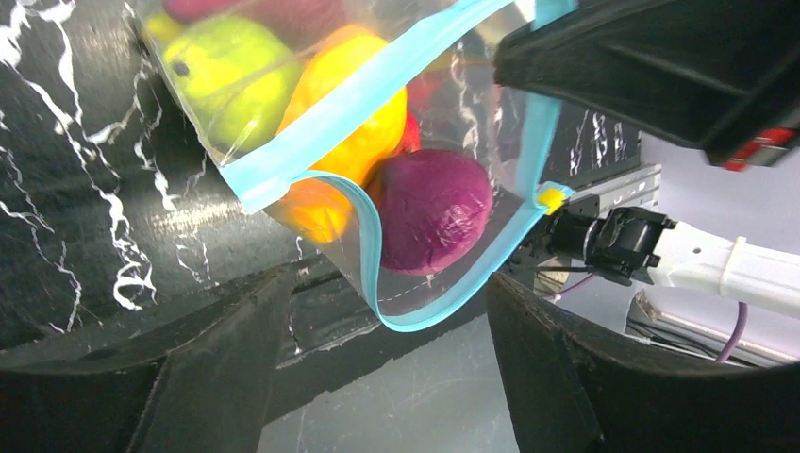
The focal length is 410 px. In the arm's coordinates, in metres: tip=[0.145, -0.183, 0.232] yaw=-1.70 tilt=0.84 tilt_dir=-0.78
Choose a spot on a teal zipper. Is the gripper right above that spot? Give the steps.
Teal zipper: at (358, 105)
Spot straight below the gripper: (286, 225)
Gap right in the picture: about -0.017 m, ignoring height (the point only appears right of the landing spot because of the viewpoint)
Gap up in the picture: about 0.059 m
Picture right, in the arm's axes = (cos(yaw), sin(yaw)) = (cos(-1.70), sin(-1.70)) = (-0.129, -0.992)
Picture up, in the arm's axes = (-sin(yaw), cos(yaw)) = (0.992, -0.129)
Move = gap right * picture right + gap up * picture up = -0.017 * (-0.129, -0.992) + 0.059 * (0.992, -0.129) = (0.061, 0.009) m
New position = tip + move = (0.145, -0.183) + (0.061, 0.009) = (0.206, -0.174) m
Length of the move = sqrt(0.061^2 + 0.009^2) = 0.062 m
Lined up (within 0.02 m)? 0.062 >= 0.02, so no
